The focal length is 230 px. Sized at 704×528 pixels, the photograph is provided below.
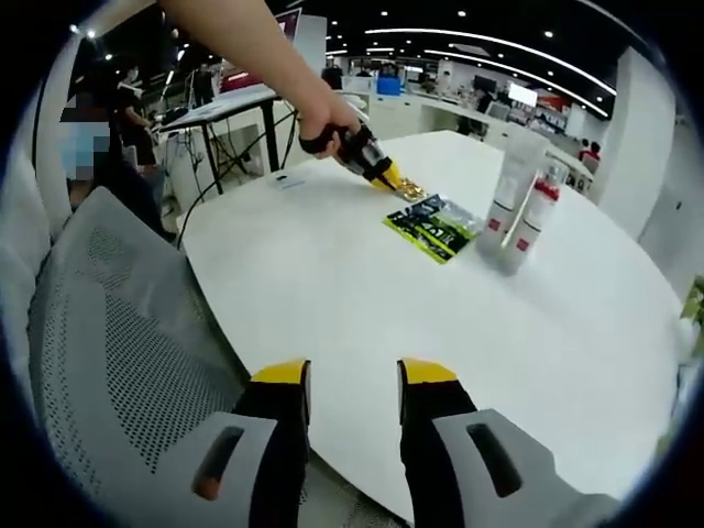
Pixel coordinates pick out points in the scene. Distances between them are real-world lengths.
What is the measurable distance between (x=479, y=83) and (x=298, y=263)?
231.50 inches

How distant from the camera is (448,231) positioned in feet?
1.111

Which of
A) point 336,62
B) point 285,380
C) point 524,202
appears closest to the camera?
point 285,380

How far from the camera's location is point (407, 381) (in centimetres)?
8.7

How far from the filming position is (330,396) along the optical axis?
0.569 feet

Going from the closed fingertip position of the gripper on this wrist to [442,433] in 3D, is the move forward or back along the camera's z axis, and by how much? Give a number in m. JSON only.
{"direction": "back", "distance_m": 0.077}

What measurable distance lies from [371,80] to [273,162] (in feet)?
9.601

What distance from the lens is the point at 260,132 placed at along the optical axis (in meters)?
1.620

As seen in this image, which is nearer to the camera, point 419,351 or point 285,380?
point 285,380

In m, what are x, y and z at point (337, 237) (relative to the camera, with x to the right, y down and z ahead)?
(-0.024, -0.032, 0.323)

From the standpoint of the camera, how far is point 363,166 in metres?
0.374

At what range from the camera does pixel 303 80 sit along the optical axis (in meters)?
0.234

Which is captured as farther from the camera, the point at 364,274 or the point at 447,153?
the point at 447,153

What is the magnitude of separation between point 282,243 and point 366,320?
16.1cm

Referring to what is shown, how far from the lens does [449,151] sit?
67.2 centimetres

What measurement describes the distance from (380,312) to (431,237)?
15.3cm

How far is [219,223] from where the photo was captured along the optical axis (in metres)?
0.344

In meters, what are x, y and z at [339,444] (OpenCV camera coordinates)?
(-0.012, 0.148, 0.142)

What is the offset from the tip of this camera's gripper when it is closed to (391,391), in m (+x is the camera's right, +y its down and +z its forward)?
(0.021, 0.059, 0.051)

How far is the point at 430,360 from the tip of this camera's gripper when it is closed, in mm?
102

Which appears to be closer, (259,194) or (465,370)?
(465,370)

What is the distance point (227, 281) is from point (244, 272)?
2.6 centimetres

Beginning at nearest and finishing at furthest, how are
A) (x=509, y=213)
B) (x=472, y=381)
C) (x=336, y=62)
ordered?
(x=472, y=381) → (x=509, y=213) → (x=336, y=62)

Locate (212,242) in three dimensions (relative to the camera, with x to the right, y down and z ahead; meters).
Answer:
(-0.217, -0.026, 0.310)

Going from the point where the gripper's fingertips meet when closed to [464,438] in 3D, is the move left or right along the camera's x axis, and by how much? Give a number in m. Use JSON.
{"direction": "right", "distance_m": 0.020}

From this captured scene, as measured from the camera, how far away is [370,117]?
266.5cm

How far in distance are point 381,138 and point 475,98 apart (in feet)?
5.724
